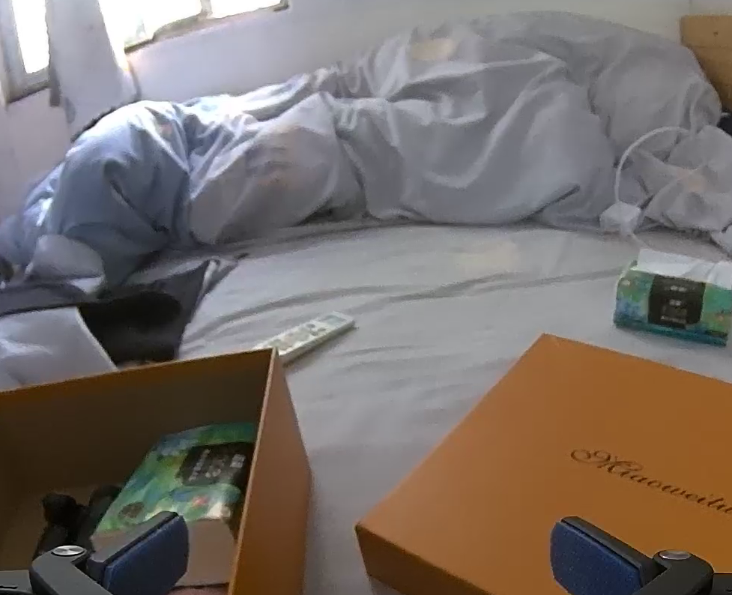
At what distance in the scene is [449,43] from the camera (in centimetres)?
110.0

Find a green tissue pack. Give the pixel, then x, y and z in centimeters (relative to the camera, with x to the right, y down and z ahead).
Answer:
(185, 476), at (-11.6, 11.1, 33.4)

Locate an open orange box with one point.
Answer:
(270, 451)

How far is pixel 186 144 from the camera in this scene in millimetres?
1049

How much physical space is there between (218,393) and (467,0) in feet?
4.158

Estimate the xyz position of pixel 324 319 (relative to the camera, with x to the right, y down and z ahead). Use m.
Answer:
(-0.047, 0.025, 0.653)

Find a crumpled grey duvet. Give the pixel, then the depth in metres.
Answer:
[413, 130], 0.962 metres

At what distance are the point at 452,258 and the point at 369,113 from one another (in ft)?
1.275

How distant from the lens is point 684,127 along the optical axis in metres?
0.885

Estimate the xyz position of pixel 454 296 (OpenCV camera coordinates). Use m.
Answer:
(0.106, -0.002, 0.676)

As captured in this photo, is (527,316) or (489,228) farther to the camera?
(489,228)

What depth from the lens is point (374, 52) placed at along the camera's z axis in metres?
1.227

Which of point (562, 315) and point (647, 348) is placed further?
point (562, 315)

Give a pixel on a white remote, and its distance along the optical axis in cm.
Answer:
(306, 333), 61.4 cm

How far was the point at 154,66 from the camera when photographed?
4.503 ft

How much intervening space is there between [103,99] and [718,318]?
4.624 ft

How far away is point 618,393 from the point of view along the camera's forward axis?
373 mm

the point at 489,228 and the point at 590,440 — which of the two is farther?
the point at 489,228

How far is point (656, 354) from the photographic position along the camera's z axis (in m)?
0.486

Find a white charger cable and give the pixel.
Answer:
(622, 217)

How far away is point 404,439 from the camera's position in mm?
440

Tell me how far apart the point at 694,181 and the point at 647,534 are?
736mm
